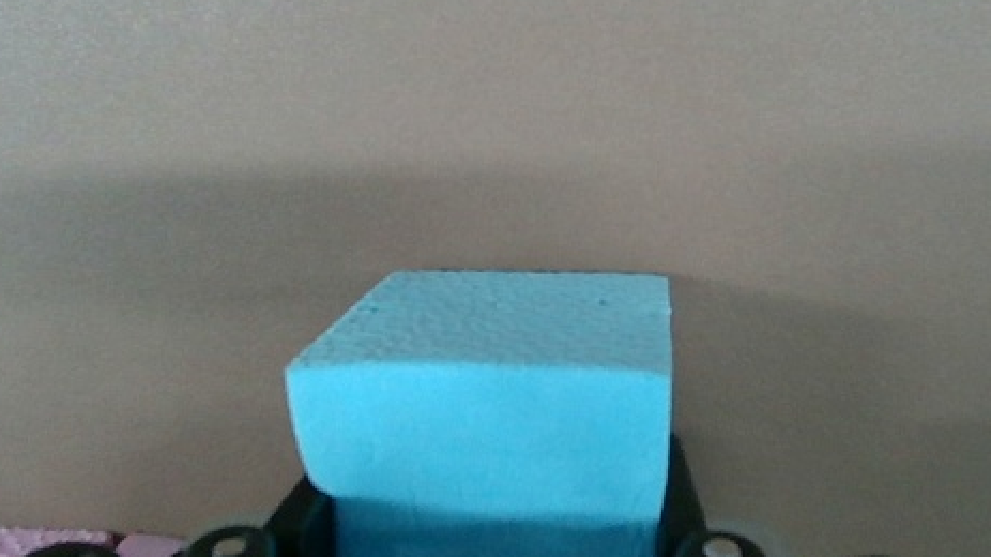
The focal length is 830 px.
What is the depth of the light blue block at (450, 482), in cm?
13.3
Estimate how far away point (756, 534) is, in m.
0.185
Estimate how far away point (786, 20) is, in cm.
16.7
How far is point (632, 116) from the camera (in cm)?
17.3
